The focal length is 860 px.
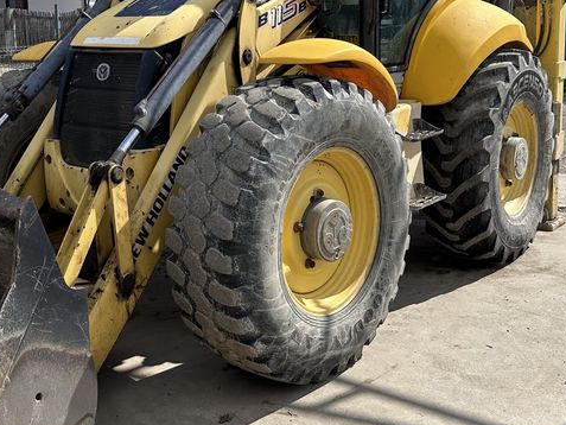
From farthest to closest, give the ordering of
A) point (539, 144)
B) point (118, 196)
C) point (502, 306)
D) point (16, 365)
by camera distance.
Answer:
point (539, 144)
point (502, 306)
point (118, 196)
point (16, 365)

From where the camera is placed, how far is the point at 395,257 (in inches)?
165

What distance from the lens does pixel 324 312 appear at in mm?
3905

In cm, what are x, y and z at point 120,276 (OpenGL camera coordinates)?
(-63, -24, -332)

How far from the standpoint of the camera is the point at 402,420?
3.67m

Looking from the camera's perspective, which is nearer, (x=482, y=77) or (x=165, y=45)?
(x=165, y=45)

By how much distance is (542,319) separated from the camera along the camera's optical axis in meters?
4.77

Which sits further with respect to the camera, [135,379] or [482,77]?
[482,77]

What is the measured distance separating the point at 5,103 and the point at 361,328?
7.14 ft

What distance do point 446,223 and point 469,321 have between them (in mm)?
729

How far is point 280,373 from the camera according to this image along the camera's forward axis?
3601mm

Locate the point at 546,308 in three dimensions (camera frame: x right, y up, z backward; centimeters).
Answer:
(144, -51, -494)

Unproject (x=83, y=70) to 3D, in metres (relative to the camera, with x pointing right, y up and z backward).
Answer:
(-0.97, 0.69, -4.09)

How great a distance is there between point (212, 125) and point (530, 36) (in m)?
3.78

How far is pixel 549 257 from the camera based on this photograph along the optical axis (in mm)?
5854

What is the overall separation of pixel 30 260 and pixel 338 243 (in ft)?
5.00

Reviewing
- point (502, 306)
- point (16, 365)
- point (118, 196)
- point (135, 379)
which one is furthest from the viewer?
point (502, 306)

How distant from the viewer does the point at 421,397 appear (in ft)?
12.7

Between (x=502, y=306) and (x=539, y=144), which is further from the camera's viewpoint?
(x=539, y=144)

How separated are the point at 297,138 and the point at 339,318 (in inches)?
34.4

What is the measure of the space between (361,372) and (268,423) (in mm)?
655

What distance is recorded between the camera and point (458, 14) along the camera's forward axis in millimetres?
4974

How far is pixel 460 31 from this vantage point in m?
4.90
